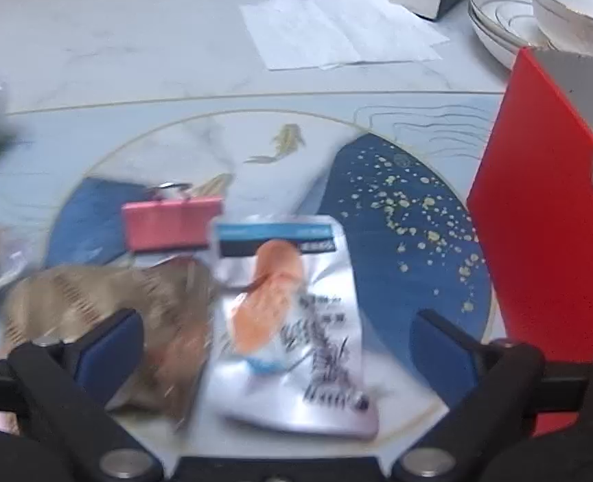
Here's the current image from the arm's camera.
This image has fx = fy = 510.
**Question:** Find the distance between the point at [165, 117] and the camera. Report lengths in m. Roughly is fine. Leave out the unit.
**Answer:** 0.35

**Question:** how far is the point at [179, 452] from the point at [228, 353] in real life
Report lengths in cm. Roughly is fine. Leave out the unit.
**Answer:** 5

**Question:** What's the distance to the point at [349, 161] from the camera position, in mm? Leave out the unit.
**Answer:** 326

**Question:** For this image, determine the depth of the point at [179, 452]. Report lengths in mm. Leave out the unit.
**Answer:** 192

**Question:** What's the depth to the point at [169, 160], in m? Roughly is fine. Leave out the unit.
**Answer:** 0.31

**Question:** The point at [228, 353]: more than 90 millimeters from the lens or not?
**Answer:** Yes

